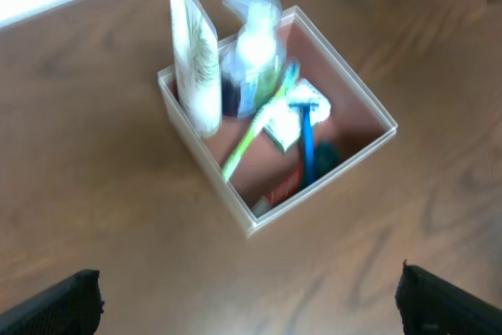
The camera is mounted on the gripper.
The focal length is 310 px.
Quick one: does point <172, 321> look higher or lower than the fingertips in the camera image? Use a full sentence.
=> In the camera image, point <172, 321> appears lower than the fingertips.
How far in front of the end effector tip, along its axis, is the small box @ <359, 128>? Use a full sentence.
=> The remaining forward travel before the fingers are even with the small box @ <359, 128> is 30.1 cm.
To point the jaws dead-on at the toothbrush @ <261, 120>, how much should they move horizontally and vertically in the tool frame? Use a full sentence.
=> Aligning the claw with the toothbrush @ <261, 120> in the end effector's frame takes 2.3 cm right and 4.1 cm down.
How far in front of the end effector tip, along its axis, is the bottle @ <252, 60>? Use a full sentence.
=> The remaining forward travel before the fingers are even with the bottle @ <252, 60> is 26.4 cm.
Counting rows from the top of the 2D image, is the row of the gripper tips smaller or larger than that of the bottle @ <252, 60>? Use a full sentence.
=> The row number is larger for the gripper tips.
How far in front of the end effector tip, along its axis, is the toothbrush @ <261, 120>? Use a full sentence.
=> The remaining forward travel before the fingers are even with the toothbrush @ <261, 120> is 31.3 cm.
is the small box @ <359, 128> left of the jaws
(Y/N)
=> N.
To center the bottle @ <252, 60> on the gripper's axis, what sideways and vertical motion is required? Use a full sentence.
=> The in-plane displacement from the gripper axis to the bottle @ <252, 60> amounts to 1.0 cm right and 3.6 cm up.
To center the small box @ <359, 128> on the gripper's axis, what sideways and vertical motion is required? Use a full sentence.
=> To center the small box @ <359, 128> on the tool axis, the gripper moves 14.4 cm right and 4.7 cm down.
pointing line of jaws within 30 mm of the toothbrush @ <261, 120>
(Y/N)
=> N.
